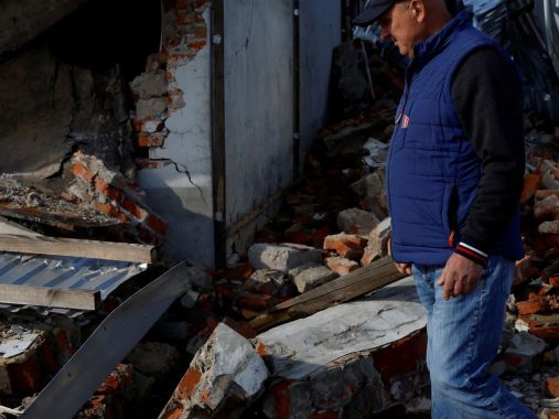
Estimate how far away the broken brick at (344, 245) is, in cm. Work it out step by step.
Opposite edges: (323, 241), (365, 247)
True span ≈ 27.1 cm
Apparent span = √((365 − 323)² + (247 − 241)²) = 42 px
Focal length ≈ 840 px
Distance = focal length × true span / apparent span = 840 × 27.1 / 42 = 542.0 cm
